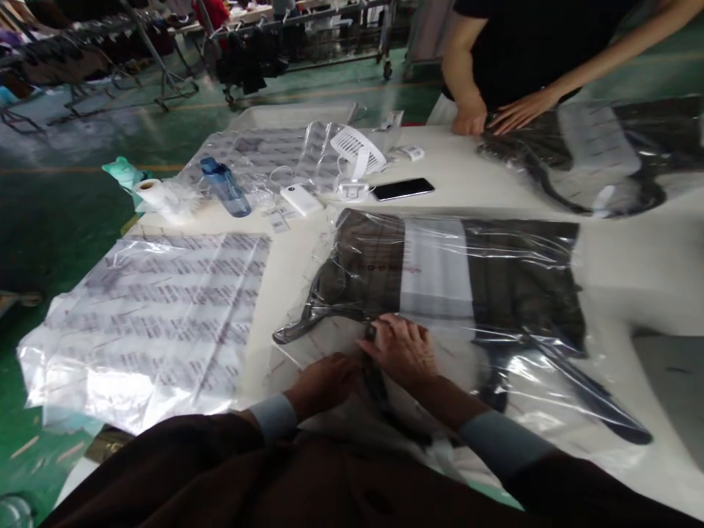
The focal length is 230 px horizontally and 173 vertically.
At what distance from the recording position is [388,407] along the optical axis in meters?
0.401

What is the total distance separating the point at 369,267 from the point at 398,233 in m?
0.119

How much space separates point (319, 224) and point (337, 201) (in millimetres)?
134

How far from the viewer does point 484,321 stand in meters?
0.495

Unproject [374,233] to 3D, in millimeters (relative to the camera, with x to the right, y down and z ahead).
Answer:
(45, -92, 542)

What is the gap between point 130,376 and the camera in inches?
14.84

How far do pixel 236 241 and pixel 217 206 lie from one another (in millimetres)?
203

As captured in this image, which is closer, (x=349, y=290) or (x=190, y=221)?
(x=349, y=290)

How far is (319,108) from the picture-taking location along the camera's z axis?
146.8 cm

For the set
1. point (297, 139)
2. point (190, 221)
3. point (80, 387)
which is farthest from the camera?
point (297, 139)

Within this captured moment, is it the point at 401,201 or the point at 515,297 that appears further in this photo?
the point at 401,201

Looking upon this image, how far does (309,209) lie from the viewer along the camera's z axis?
0.629 m

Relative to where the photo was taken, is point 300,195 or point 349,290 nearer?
point 349,290

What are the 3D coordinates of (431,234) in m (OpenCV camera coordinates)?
(0.162, -0.087, 0.554)

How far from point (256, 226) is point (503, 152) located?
30.18 inches

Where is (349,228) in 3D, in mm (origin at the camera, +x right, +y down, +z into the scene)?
(-9, -111, 538)

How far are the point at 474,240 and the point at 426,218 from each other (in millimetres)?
118

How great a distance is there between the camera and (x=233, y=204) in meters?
0.569

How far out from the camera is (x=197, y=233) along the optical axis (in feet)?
1.908

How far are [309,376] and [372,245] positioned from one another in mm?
353

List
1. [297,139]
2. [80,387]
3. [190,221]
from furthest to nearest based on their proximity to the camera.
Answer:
[297,139]
[190,221]
[80,387]

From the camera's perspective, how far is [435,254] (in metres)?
0.530

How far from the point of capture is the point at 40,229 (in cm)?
122.9
